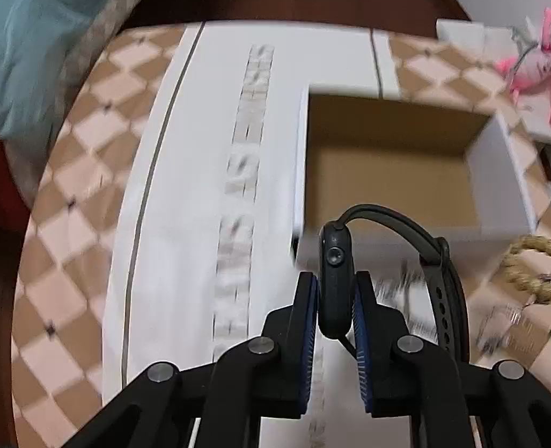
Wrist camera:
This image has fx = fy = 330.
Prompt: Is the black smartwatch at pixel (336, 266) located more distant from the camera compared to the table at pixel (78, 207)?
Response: No

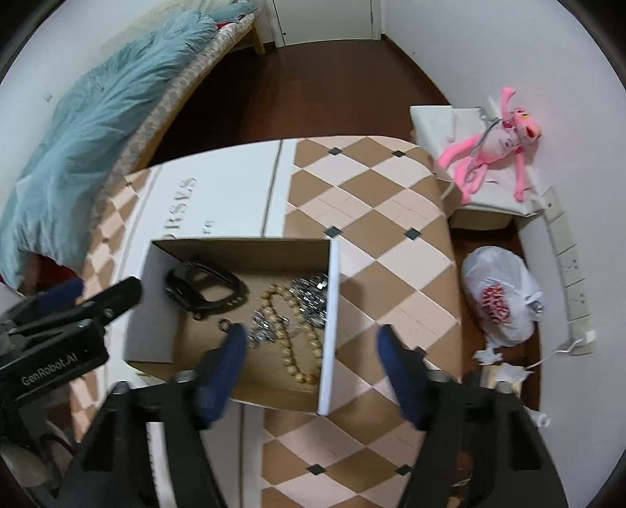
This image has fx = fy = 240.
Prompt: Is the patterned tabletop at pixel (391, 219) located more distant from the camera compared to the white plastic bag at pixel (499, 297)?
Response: No

